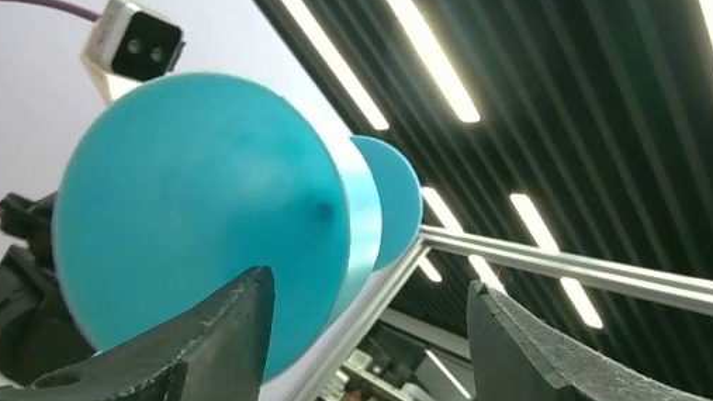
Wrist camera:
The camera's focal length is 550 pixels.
The lateral offset of the bowl @ column 180, row 227 from the gripper fingertips is 5.5 centimetres to the left.
The along-axis distance from the fingertips to the bowl @ column 180, row 227 works out to 1.7 centimetres.
